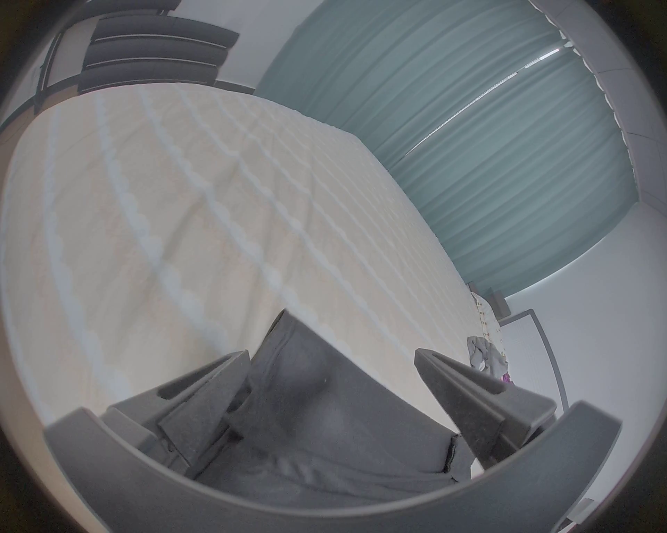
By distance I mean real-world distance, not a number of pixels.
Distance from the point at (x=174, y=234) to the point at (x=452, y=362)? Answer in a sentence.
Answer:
I get 0.209 m.
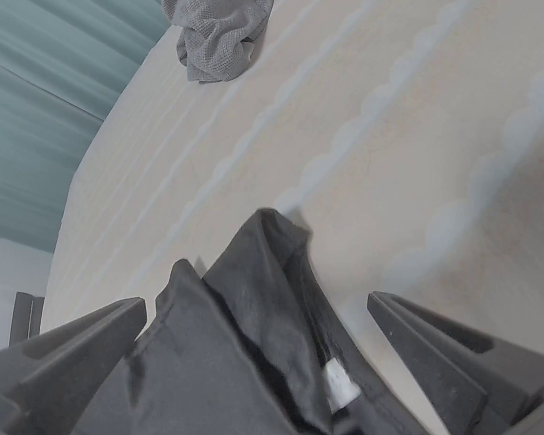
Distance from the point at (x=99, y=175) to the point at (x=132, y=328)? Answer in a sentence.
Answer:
I get 0.721 m.
